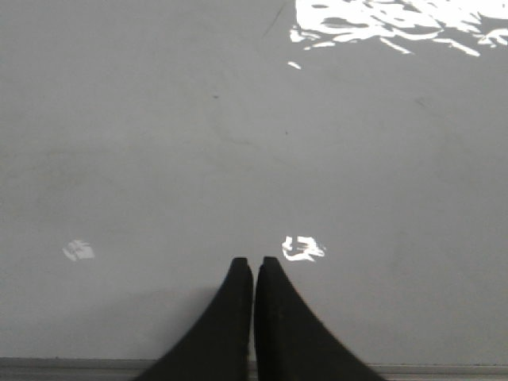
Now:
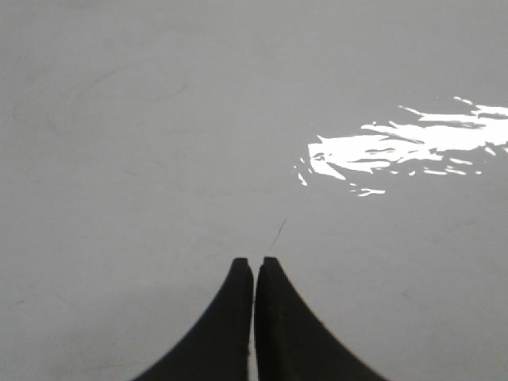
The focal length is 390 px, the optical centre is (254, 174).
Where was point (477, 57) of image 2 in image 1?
out of view
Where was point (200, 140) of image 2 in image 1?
out of view
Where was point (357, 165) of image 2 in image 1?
out of view
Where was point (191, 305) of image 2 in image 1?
[160, 94]
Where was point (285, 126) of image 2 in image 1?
out of view
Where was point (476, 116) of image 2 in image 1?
out of view
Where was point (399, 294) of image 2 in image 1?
[411, 103]
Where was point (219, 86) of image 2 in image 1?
out of view
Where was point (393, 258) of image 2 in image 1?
[413, 61]
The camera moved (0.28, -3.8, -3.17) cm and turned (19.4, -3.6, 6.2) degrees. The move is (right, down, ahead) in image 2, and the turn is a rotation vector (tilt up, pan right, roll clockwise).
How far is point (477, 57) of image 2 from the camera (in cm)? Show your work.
Match in image 1: out of view, so can't triangulate
Depth ≈ 23.0 cm
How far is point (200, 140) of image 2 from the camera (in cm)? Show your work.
Match in image 1: out of view, so can't triangulate
Depth ≈ 22.8 cm
